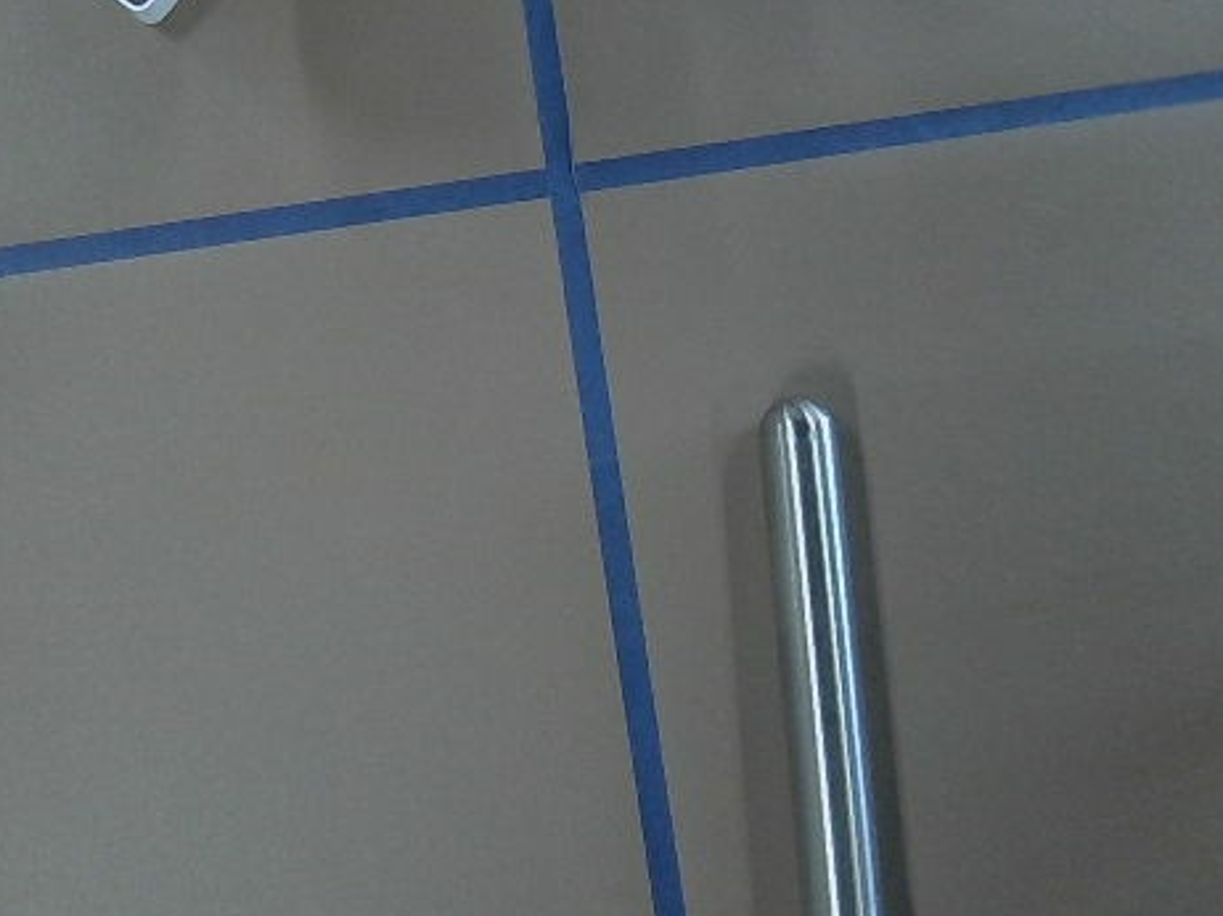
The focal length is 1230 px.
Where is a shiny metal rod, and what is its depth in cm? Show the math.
Position in the image: (803, 451)
Edges: (787, 690), (860, 683)
Apparent size = sqrt((860 - 787)^2 + (690 - 683)^2) = 73 px
Physical size ≈ 2.3 cm
Depth = focal length * physical size / apparent size = 1230 * 2.3 / 73 = 38.8 cm
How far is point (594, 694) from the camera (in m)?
0.399
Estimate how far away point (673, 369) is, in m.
0.402
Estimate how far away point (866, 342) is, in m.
0.401
